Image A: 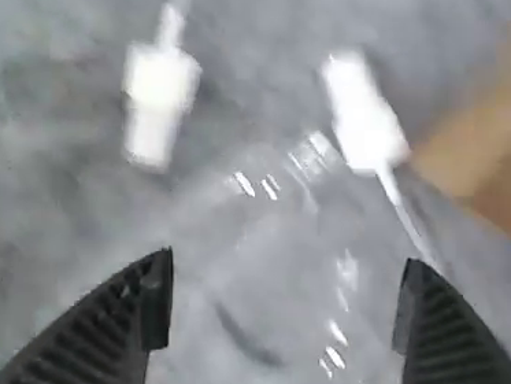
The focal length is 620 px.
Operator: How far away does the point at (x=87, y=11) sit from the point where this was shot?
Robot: 22.5 cm.
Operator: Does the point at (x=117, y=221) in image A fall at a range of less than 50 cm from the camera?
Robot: yep
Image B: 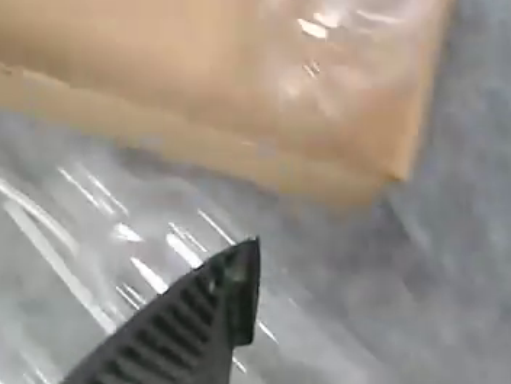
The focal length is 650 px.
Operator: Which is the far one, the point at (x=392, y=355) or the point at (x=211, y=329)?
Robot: Farther: the point at (x=392, y=355)
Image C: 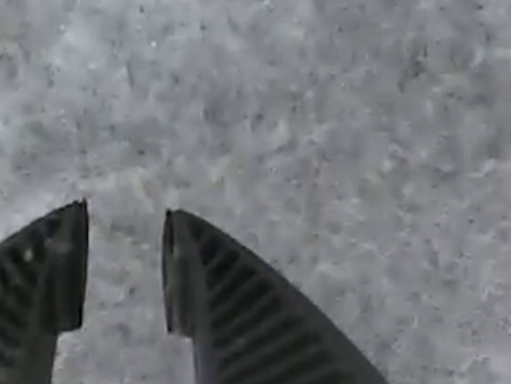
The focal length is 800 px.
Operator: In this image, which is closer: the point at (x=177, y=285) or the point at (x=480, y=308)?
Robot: The point at (x=177, y=285) is nearer the lens.
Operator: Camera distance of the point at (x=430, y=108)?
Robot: Roughly 15.6 cm from the viewpoint.
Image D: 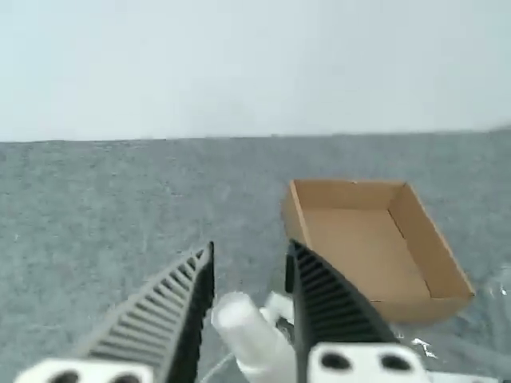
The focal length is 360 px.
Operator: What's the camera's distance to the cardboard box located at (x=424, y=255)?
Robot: Roughly 37.5 cm from the viewpoint.
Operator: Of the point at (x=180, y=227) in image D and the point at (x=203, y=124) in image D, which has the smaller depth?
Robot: That's the point at (x=180, y=227) in image D.
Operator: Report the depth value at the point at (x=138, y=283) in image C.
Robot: That's 15.1 cm.
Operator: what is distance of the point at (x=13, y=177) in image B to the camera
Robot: Around 20.5 cm.
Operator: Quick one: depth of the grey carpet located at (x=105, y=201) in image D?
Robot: Approximately 38.3 cm.
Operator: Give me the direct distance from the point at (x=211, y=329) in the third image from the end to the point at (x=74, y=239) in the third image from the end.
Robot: Straight line: 10.5 cm.
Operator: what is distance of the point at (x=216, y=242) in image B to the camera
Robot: It's 20.9 cm away.
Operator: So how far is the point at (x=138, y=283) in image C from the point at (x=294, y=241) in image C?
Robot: approx 3.1 cm
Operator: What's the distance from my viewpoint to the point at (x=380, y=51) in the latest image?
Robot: Somewhere near 48.2 cm.
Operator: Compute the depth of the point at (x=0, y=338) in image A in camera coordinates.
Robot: The depth is 25.3 cm.
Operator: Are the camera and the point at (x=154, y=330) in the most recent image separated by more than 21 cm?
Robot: nope
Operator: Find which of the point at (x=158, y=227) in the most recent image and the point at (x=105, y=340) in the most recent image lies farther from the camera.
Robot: That's the point at (x=158, y=227) in the most recent image.
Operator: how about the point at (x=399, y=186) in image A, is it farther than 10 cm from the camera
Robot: yep
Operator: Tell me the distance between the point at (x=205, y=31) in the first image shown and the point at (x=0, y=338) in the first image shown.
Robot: 14.9 cm
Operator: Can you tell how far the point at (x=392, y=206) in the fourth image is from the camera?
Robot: 42.0 cm from the camera.
